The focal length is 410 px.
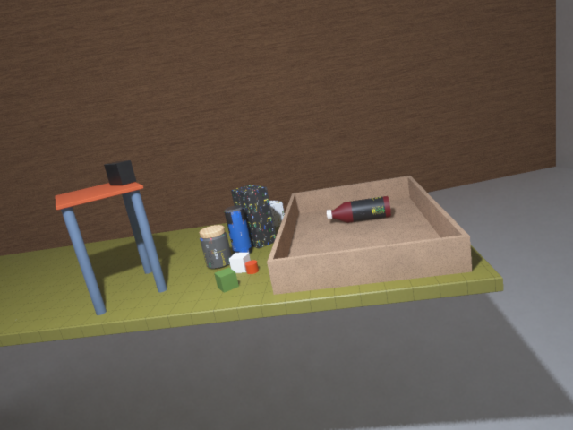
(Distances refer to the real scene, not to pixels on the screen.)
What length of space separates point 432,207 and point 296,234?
39.1cm

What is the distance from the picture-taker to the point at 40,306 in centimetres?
102.3

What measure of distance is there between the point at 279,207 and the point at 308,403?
779mm

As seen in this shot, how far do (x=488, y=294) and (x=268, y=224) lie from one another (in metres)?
1.44

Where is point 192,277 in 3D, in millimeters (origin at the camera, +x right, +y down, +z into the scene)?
(-240, 158, 1033)

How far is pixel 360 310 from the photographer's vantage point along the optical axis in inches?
83.41

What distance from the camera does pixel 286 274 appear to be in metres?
0.84

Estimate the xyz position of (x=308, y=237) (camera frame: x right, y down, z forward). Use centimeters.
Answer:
(6.2, 6.5, 115.5)

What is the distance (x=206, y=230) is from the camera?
3.447 ft

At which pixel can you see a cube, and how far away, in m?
(239, 262), 0.997 m

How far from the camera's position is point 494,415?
4.396 feet

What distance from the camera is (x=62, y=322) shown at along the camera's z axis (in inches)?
35.79

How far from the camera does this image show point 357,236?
1.09m

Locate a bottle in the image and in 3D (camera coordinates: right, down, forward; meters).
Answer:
[362,210], at (0.219, -0.014, 1.177)

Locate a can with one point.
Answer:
(238, 229)

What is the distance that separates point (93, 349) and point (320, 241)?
5.657ft

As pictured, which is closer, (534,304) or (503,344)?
(503,344)

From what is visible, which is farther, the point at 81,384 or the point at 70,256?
the point at 81,384

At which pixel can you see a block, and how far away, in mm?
[226, 279], 909 mm

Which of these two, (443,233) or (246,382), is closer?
(443,233)

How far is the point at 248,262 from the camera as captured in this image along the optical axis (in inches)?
39.14
